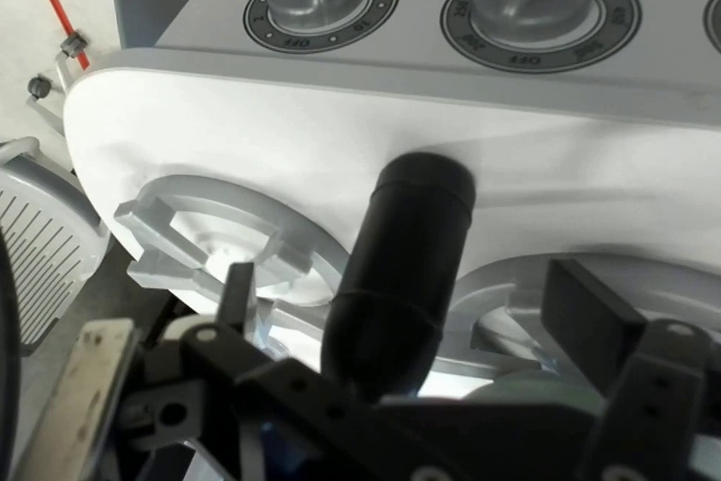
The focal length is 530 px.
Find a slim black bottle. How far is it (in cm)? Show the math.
Location: (406, 261)
Opposite edges: (349, 259), (451, 294)
Size in the image = √((451 − 349)² + (294 − 259)²) = 108 px
Actual size ≈ 3.0 cm
Depth = focal length × actual size ÷ size in the image = 530 × 3.0 ÷ 108 = 14.7 cm
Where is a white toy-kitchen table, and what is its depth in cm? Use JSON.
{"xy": [249, 126], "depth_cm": 18.8}
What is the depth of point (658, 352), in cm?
10.6
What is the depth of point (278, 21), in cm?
19.1
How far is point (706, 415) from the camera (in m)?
0.115
